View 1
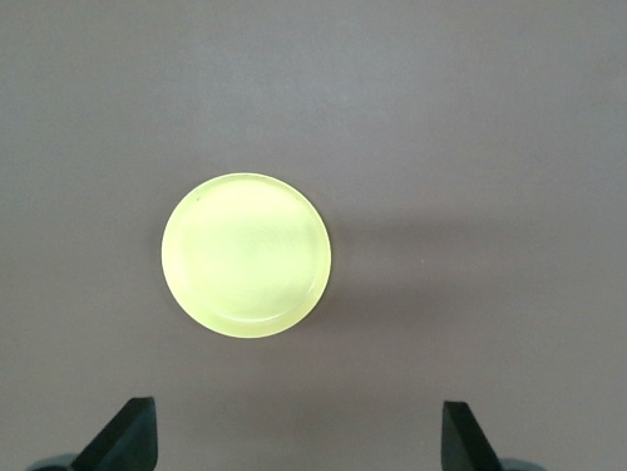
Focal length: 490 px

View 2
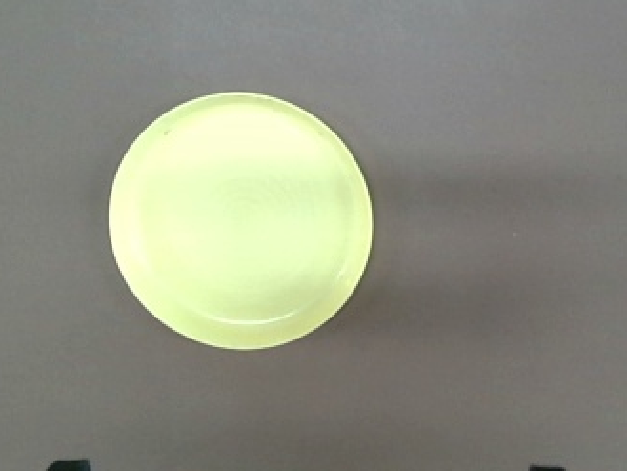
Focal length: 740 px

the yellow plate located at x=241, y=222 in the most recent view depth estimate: 539 millimetres.
